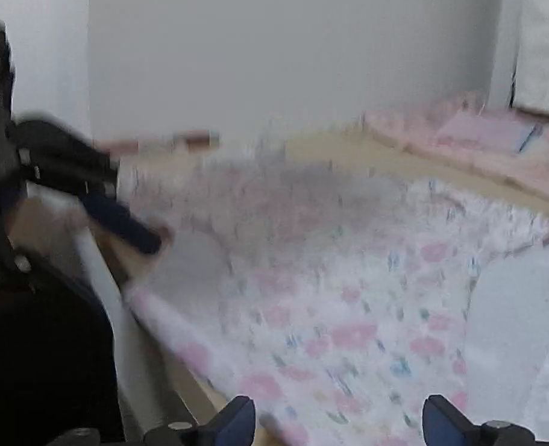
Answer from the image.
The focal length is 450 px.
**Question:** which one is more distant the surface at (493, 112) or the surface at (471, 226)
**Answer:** surface at (493, 112)

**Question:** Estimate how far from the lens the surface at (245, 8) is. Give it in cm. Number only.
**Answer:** 61.6

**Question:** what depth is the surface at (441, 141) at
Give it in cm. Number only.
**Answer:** 66.8

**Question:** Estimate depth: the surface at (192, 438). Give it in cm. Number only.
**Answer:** 9.0

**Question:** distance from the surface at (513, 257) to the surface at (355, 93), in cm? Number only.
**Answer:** 53.5

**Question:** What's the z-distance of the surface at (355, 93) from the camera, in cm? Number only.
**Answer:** 77.6

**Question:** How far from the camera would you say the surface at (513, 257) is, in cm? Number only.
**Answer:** 30.7

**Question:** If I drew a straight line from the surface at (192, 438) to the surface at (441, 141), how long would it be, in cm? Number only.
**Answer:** 66.5

